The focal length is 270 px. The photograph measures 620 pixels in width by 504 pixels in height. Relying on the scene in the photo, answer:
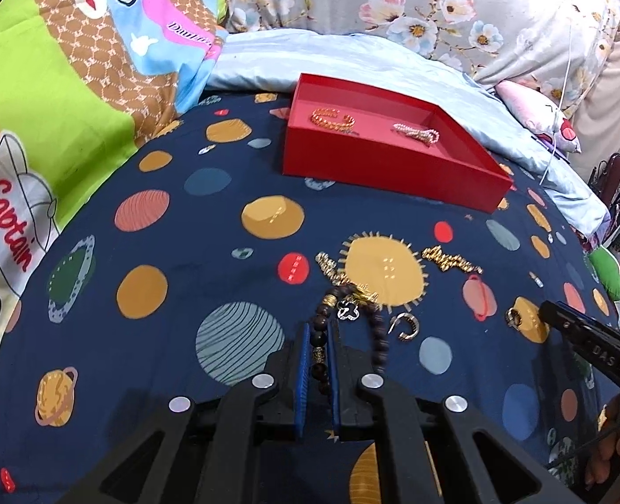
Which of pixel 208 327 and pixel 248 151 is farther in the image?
pixel 248 151

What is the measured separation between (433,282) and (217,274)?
0.492ft

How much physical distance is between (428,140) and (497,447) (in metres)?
0.398

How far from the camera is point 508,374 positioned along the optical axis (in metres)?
0.140

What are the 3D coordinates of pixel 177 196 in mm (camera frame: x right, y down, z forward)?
(-109, -46, 203)

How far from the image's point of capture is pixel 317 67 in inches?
17.93

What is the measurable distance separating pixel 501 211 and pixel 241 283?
12.08 inches

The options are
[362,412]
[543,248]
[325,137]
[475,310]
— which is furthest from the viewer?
[543,248]

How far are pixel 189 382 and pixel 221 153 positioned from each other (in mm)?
218

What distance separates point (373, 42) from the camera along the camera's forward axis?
2.817 ft

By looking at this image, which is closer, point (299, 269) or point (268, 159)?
point (299, 269)

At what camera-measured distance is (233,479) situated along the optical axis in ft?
0.120

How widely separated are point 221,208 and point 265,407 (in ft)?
0.537

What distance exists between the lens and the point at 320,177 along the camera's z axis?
0.239 m

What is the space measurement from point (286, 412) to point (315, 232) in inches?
5.79

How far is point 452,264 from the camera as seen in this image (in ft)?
0.652

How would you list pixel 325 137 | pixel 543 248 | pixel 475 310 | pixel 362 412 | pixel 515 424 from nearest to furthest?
pixel 362 412 < pixel 515 424 < pixel 475 310 < pixel 325 137 < pixel 543 248

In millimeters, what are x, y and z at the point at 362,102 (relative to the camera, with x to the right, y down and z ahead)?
(83, -244, 391)

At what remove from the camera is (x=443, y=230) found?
0.223m

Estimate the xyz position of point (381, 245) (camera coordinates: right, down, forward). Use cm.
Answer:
(5.3, -0.5, 19.9)

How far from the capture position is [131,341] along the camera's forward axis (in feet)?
0.397

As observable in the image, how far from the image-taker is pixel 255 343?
0.136m

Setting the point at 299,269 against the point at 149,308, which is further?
the point at 299,269
